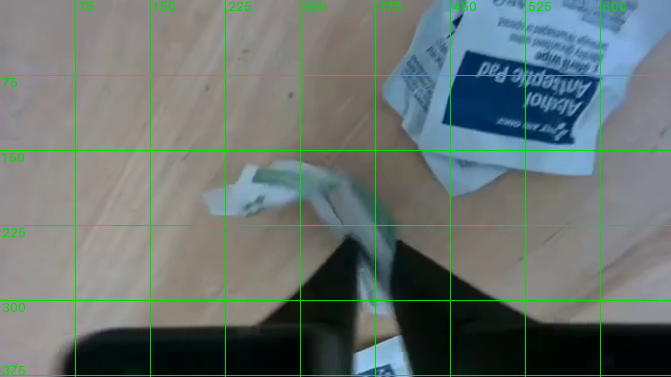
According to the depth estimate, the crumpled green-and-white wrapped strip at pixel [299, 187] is 96 mm from the camera.
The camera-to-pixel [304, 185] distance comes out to 96 mm.
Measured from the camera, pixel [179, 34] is 85 mm away.
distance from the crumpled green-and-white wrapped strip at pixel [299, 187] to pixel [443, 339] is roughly 54 mm
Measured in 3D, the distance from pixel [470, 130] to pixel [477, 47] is 20 mm.
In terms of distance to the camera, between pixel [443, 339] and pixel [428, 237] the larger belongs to pixel [428, 237].
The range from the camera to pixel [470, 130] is 88 mm.
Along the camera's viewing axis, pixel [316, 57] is 86 mm out.
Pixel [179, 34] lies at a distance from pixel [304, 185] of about 50 mm.
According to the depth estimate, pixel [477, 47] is 81 mm from the camera.
